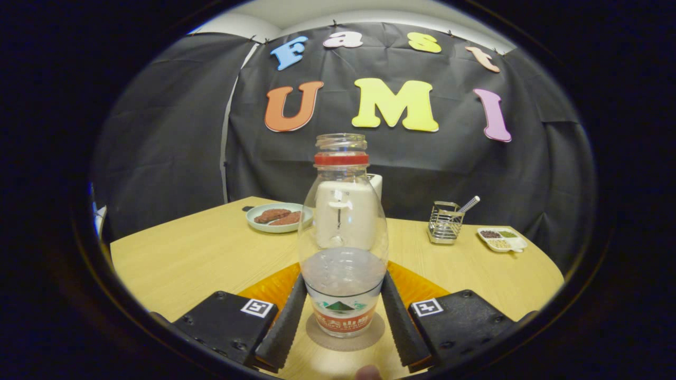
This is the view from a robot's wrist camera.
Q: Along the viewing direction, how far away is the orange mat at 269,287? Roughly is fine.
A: about 92mm
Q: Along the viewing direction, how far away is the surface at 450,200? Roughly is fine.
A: about 550mm
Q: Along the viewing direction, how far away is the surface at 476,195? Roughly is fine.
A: about 514mm
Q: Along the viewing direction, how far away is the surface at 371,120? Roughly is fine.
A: about 599mm
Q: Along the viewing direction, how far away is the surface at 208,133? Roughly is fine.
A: about 735mm
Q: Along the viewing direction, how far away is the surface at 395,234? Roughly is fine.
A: about 385mm
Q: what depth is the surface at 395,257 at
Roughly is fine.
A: about 300mm
